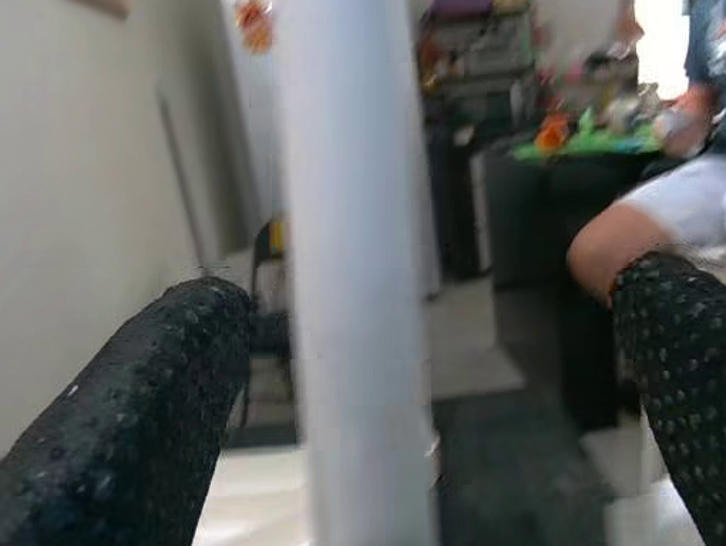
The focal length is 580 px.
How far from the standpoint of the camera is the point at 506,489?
53.5 centimetres

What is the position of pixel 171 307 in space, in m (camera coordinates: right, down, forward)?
(-0.026, 0.005, 0.081)

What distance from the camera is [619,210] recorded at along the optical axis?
1.127m

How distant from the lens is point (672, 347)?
77 mm

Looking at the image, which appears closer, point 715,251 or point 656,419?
point 656,419

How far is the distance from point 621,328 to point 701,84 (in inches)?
48.32

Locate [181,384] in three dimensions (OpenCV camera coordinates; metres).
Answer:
(-0.022, 0.014, 0.073)

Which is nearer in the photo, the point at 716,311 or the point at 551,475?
the point at 716,311

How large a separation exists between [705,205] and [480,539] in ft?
2.823

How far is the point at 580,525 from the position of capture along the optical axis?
18.74 inches

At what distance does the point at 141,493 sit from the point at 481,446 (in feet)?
1.911

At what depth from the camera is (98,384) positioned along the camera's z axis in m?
0.066

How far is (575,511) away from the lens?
0.492m

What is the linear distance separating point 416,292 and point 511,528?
485mm

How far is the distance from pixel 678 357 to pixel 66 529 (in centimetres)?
7.4

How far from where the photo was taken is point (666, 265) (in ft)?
0.285

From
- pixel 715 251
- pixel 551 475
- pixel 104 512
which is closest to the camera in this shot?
pixel 104 512

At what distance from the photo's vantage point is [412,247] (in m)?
0.073

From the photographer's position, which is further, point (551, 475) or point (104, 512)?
point (551, 475)

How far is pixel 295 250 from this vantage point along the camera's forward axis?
6.4cm

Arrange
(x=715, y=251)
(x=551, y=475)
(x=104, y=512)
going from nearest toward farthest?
(x=104, y=512) < (x=551, y=475) < (x=715, y=251)

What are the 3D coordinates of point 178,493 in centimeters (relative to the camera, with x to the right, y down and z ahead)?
(-2.2, 2.6, 7.1)
